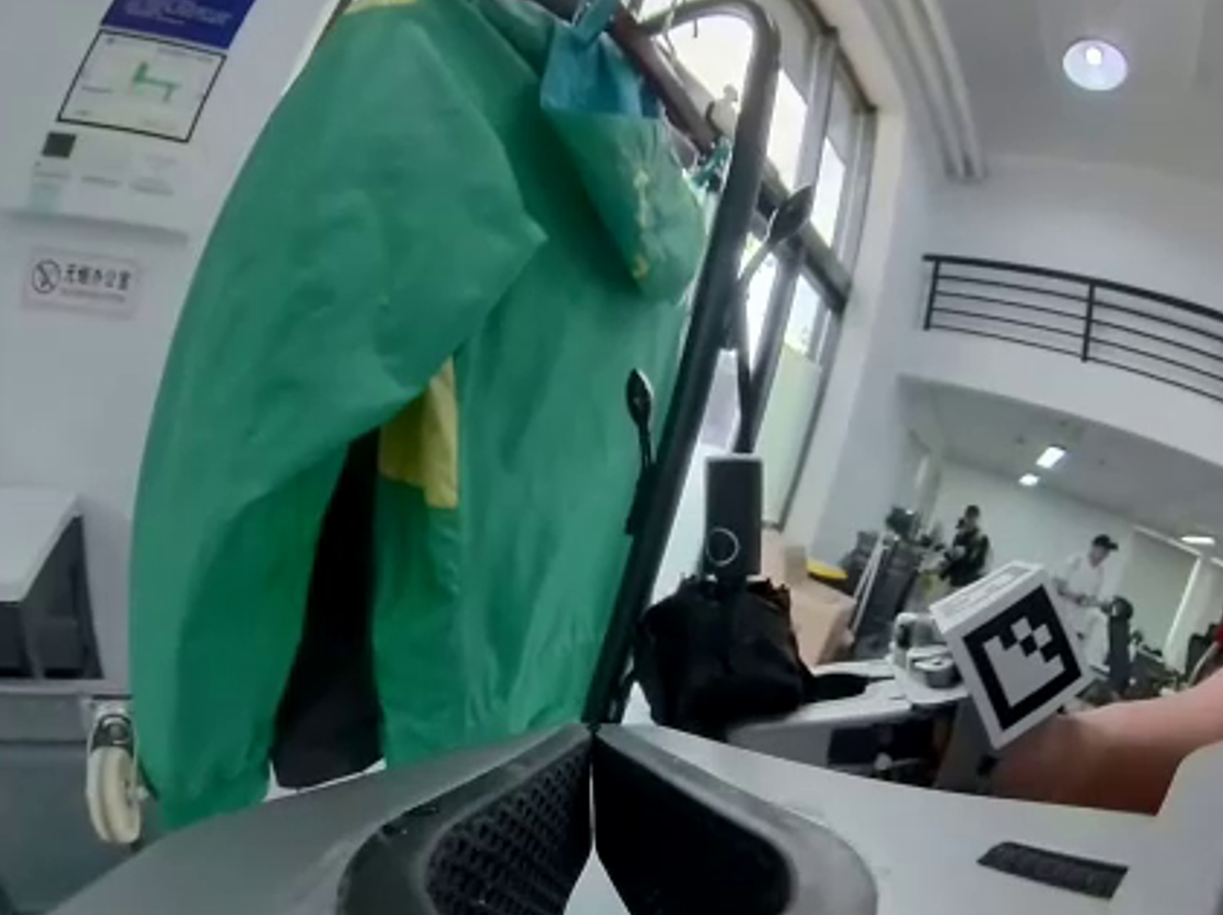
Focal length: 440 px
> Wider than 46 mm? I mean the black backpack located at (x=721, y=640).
yes
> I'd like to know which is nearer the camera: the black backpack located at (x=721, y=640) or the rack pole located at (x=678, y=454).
black backpack
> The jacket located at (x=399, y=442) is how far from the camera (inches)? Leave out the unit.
9.9
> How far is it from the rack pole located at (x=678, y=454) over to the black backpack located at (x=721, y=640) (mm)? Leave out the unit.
121
